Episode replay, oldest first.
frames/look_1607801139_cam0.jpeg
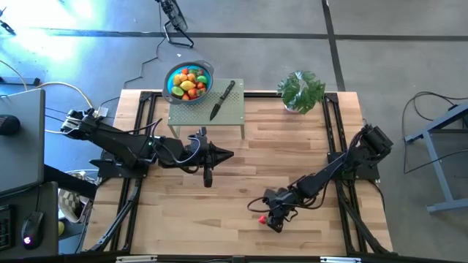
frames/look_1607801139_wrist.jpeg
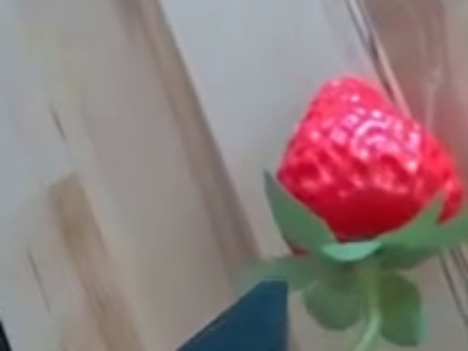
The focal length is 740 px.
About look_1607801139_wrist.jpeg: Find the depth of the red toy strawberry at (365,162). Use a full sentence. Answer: Seen from the camera, the red toy strawberry at (365,162) lies at a depth of 4.7 in.
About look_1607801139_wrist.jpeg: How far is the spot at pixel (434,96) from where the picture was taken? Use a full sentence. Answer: As far as I can tell, the spot at pixel (434,96) is 5.0 in from the camera.
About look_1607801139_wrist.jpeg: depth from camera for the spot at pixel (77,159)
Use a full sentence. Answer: Measured from the camera, the spot at pixel (77,159) is 7.3 in away.
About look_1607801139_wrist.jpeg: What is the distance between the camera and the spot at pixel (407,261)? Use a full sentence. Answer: The camera depth at the spot at pixel (407,261) is 5.0 in.
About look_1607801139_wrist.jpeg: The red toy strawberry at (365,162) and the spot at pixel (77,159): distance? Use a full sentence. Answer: The red toy strawberry at (365,162) and the spot at pixel (77,159) are 3.5 in apart.
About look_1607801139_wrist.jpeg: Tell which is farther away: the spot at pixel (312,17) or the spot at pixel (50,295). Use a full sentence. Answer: Between the spot at pixel (312,17) and the spot at pixel (50,295), the greater distance from the camera belongs to the spot at pixel (50,295).
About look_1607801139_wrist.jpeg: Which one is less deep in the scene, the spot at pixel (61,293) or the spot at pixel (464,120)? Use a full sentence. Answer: Checking the spot at pixel (61,293) against the spot at pixel (464,120), the one with less depth is the spot at pixel (464,120).
